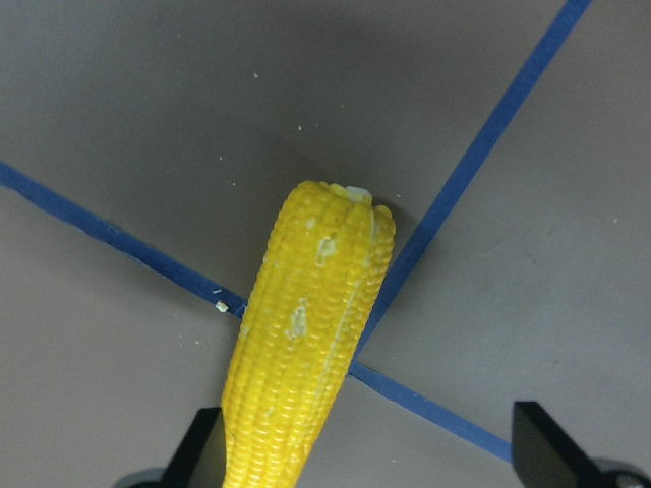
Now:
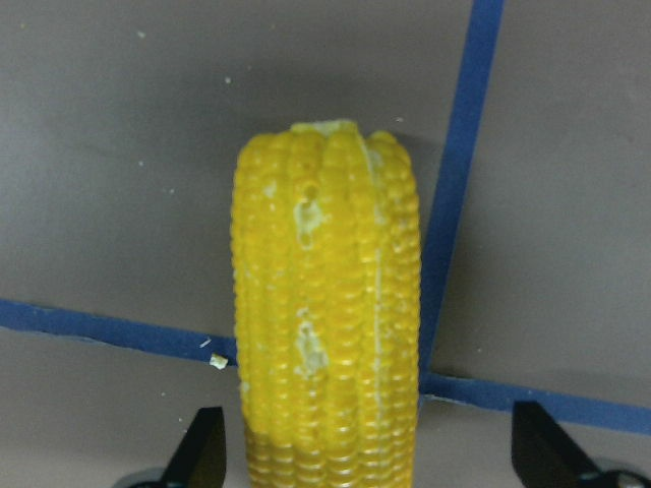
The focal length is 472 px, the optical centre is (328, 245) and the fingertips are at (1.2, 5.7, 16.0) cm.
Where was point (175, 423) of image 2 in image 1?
[177, 338]
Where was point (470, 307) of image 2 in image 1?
[398, 329]
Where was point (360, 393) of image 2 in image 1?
[317, 357]
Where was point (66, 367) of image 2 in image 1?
[116, 274]
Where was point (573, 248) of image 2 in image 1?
[474, 315]
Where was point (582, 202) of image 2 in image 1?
[491, 289]
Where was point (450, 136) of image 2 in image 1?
[425, 218]
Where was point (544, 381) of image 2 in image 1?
[426, 391]
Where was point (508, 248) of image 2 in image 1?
[435, 300]
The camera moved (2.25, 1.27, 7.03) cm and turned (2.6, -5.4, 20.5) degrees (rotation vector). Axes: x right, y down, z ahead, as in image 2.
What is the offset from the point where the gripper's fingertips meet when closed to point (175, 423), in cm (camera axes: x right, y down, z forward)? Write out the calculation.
Same point in image 1: (177, 338)
Lens distortion: small
With the camera's turn undone = (177, 338) rotated by (-2.6, 5.4, -20.5) degrees = (267, 397)
Shift in x = 267 - 175 = 92 px
Pixels from centre = 267 - 328 = -61 px
Depth = (focal length · move right - pixels from centre · move ahead) / shift = (472 · 2.25 - (-61) · 7.03) / 92 = (1062 - (-428.83)) / 92 = 1490.83 / 92 = 16.2 cm
Right of the camera = (x - centre x) · depth / focal length = (175 - 328) · 16.2 / 472 = -5.3 cm
Down from the camera = (y - centre y) · depth / focal length = (423 - 245) · 16.2 / 472 = 6.1 cm
Offset = (right, down, depth) - fingertips = (-5.3, 6.1, 16.2) - (1.2, 5.7, 16.0) = (-6.5, 0.4, 0.2) cm
Is that point where the fingertips would close? no
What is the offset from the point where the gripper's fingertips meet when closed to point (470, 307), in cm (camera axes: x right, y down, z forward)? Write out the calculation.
Same point in image 1: (398, 329)
Lens distortion: small
With the camera's turn undone = (398, 329) rotated by (-2.6, 5.4, -20.5) degrees = (474, 314)
Shift in y = 314 - 307 = 7 px, too small to triangulate
Estimated depth ≈ 16.3 cm
Right of the camera = (x - centre x) · depth / focal length = (470 - 328) · 16.3 / 472 = 4.9 cm
Down from the camera = (y - centre y) · depth / focal length = (307 - 245) · 16.3 / 472 = 2.1 cm
Offset = (right, down, depth) - fingertips = (4.9, 2.1, 16.3) - (1.2, 5.7, 16.0) = (3.7, -3.6, 0.3) cm
Is that point where the fingertips would close? no
